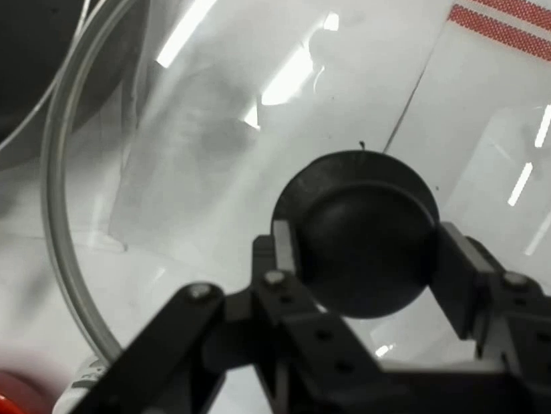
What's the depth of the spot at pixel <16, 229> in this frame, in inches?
about 12.9 inches

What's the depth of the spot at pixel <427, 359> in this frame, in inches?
about 12.7 inches

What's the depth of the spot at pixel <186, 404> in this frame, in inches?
about 3.9 inches

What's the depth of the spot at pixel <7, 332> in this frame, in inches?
about 13.6 inches

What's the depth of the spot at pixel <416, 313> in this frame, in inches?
about 12.5 inches

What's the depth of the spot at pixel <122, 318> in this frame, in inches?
about 13.2 inches

